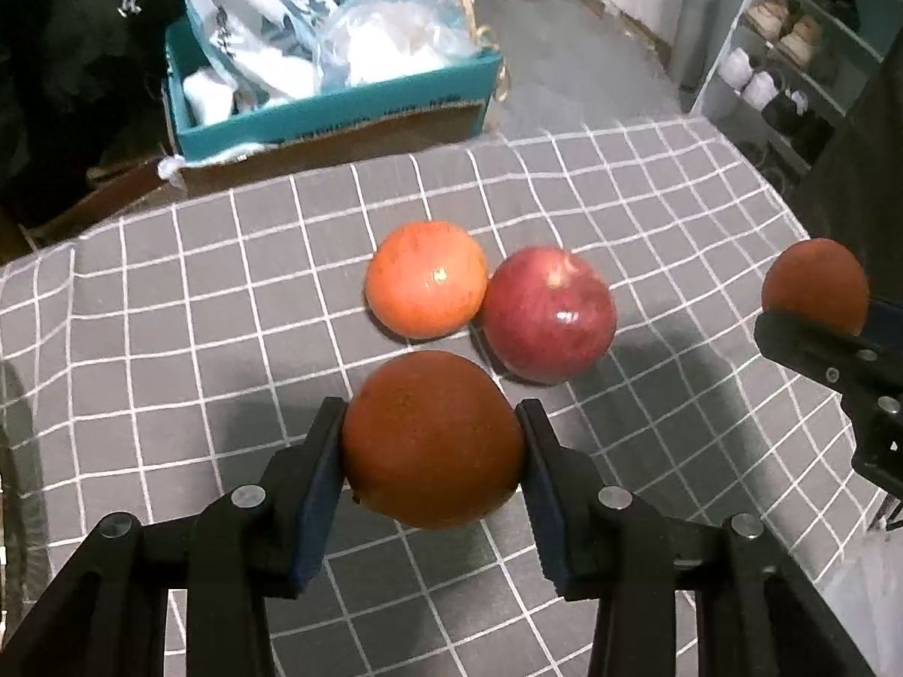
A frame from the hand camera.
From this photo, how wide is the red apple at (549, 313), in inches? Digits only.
2.8

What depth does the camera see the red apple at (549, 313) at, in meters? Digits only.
0.217

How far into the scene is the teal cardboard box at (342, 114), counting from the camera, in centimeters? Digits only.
42.4

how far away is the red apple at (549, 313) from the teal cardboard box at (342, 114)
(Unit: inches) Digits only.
12.3

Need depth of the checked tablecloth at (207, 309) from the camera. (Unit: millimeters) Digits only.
253

